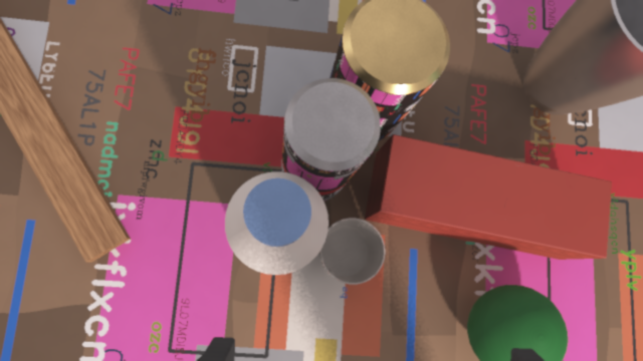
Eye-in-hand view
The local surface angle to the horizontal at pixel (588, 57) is 86 deg.
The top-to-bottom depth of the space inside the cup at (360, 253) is 0.04 meters.
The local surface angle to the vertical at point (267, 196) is 90 deg.
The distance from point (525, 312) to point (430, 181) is 0.11 meters.
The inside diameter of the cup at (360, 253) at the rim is 0.04 meters.
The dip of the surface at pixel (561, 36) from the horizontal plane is 84 deg.
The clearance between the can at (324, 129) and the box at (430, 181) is 0.02 meters.
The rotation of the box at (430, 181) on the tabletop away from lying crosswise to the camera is 11 deg.
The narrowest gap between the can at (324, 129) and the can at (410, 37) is 0.01 meters.
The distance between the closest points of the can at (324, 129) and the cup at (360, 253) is 0.02 meters.
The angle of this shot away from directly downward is 12 deg.
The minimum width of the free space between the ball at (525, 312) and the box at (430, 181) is 0.03 meters.
